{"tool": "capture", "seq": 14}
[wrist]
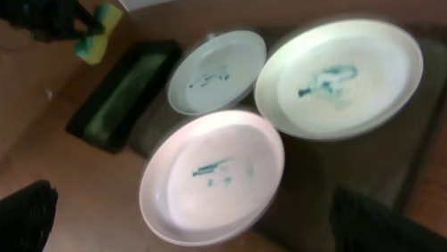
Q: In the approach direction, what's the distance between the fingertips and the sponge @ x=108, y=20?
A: 16.0 in
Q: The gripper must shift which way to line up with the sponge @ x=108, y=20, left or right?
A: left
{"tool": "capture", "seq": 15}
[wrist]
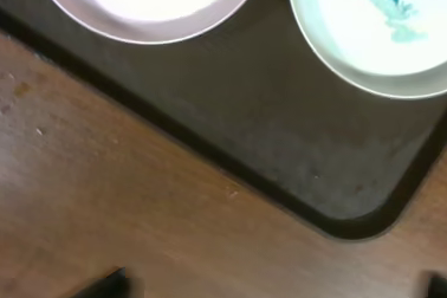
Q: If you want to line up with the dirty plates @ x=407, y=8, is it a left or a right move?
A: right
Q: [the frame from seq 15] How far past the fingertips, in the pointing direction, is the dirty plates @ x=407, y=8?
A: 10.3 in
